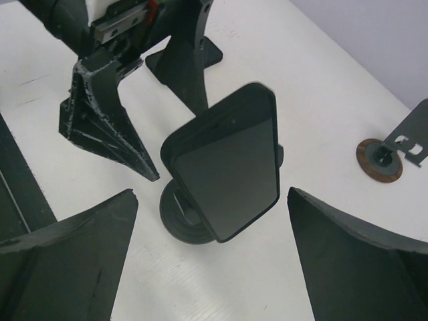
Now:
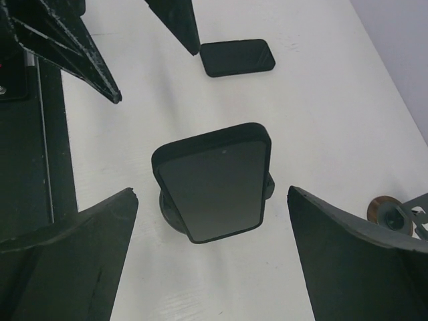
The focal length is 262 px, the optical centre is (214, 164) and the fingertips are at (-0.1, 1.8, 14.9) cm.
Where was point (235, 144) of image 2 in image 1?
[242, 108]
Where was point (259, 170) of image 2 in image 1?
[269, 131]
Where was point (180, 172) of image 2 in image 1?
[195, 159]
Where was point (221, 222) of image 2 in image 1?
[242, 207]
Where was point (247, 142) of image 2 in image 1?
[252, 101]
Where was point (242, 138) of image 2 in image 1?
[246, 100]
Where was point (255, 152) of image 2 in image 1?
[262, 112]
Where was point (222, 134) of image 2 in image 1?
[225, 102]
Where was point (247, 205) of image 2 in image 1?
[263, 179]
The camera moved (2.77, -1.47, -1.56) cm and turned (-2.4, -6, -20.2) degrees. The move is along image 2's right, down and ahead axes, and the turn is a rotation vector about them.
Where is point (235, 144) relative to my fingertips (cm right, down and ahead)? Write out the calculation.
Same point in image 1: (242, 108)
Lens distortion: small
With the camera's turn undone = (242, 108) rotated by (2.4, 6, 20.2) degrees = (290, 114)
Parallax in x = 290 - 235 = 55 px
Pixels from centre = 290 - 214 = 76 px
Depth = (focal length × move right - pixels from centre × move ahead) / parallax = (262 × 2.77 - 76 × (-1.56)) / 55 = (725.74 - (-118.56)) / 55 = 844.3 / 55 = 15.4 cm
Right of the camera = (x - centre x) × depth / focal length = (235 - 214) × 15.4 / 262 = 1.2 cm
Down from the camera = (y - centre y) × depth / focal length = (144 - 164) × 15.4 / 262 = -1.2 cm
Offset = (right, down, depth) - fingertips = (1.2, -1.2, 15.4) - (-0.1, 1.8, 14.9) = (1.3, -3.0, 0.5) cm
If I closed now, would that point be between the fingertips? no
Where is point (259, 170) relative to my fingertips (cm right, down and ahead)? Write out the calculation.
Same point in image 1: (269, 131)
Lens distortion: small
With the camera's turn undone = (269, 131) rotated by (2.4, 6, 20.2) degrees = (309, 146)
Parallax in x = 309 - 259 = 50 px
Pixels from centre = 309 - 214 = 95 px
Depth = (focal length × move right - pixels from centre × move ahead) / parallax = (262 × 2.77 - 95 × (-1.56)) / 50 = (725.74 - (-148.2)) / 50 = 873.94 / 50 = 17.5 cm
Right of the camera = (x - centre x) × depth / focal length = (259 - 214) × 17.5 / 262 = 3.0 cm
Down from the camera = (y - centre y) × depth / focal length = (170 - 164) × 17.5 / 262 = 0.4 cm
Offset = (right, down, depth) - fingertips = (3.0, 0.4, 17.5) - (-0.1, 1.8, 14.9) = (3.1, -1.4, 2.6) cm
If I closed now, would that point be between the fingertips? no
